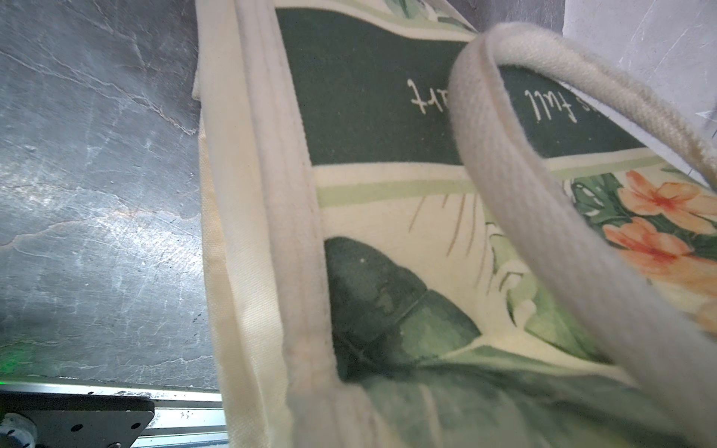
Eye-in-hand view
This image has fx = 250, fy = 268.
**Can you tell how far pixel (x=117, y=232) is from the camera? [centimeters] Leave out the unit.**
16.9

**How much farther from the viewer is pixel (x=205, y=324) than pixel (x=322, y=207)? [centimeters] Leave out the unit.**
16.2

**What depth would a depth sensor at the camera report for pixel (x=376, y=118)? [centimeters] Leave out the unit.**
8.3

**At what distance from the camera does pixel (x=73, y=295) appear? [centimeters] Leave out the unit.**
16.7

